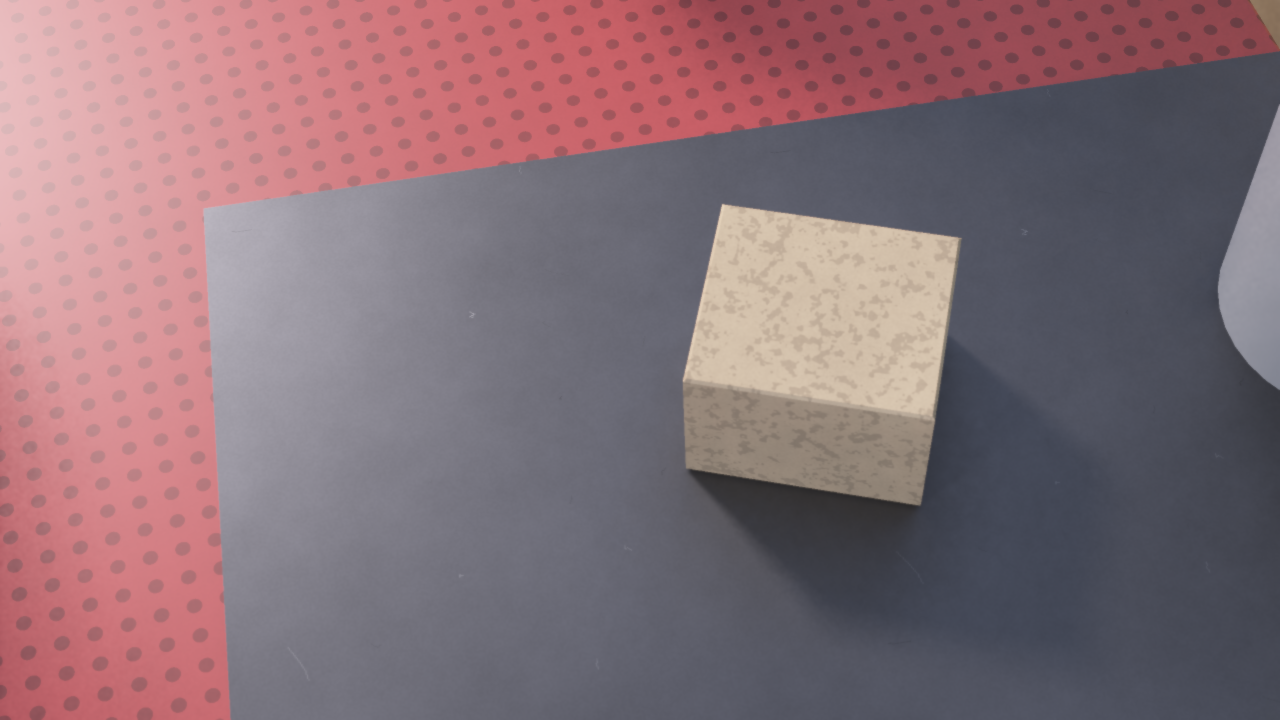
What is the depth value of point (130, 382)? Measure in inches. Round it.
24 in.
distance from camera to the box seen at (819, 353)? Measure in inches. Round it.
21 in.
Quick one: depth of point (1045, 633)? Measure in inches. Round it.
22 in.
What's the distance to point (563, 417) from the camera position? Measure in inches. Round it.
23 in.
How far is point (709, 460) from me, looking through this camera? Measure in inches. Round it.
23 in.
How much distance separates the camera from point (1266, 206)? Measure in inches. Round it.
22 in.
